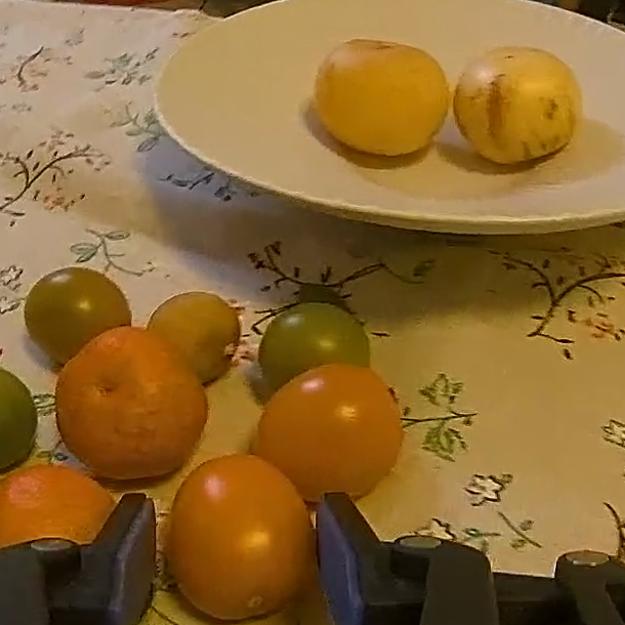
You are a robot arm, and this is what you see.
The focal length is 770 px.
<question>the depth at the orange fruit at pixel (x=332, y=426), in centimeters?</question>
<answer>Looks like 17.0 centimeters.</answer>
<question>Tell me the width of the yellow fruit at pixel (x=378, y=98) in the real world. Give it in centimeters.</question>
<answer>5.0 centimeters, roughly.</answer>
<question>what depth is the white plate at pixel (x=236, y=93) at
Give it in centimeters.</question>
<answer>Approximately 28.7 centimeters.</answer>
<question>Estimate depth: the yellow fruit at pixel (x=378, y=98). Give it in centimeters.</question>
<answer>Around 26.1 centimeters.</answer>
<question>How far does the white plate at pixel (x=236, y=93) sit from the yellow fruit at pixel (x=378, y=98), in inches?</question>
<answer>Somewhere around 2.3 inches.</answer>
